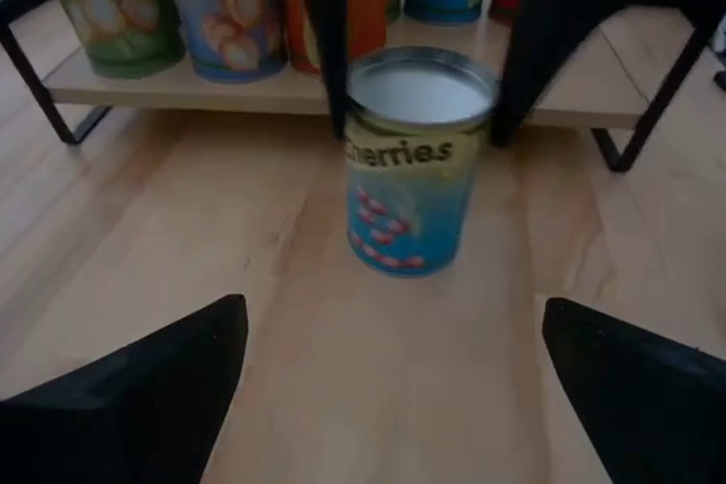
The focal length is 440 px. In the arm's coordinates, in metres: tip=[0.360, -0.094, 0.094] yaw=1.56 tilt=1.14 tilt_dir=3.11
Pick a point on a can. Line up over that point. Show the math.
Can: pixel (420, 91)
Spot straight below the gripper: (382, 460)
Error right in the image ≈ 0.014 m
Error up in the image ≈ 0.113 m
Image right, in the arm's axes = (cos(yaw), sin(yaw)) = (cos(1.56), sin(1.56)) = (0.011, 1.000)
Image up, in the arm's axes = (-sin(yaw), cos(yaw)) = (-1.000, 0.011)
Move = error right · image right + error up · image up = 0.014 · (0.011, 1.000) + 0.113 · (-1.000, 0.011) = (-0.113, 0.015) m
New position = tip + move = (0.360, -0.094) + (-0.113, 0.015) = (0.247, -0.079) m
Length of the move = √((-0.113)² + 0.015²) = 0.114 m
Lined up before moving (within 0.02 m)? 0.114 ≥ 0.02, so no
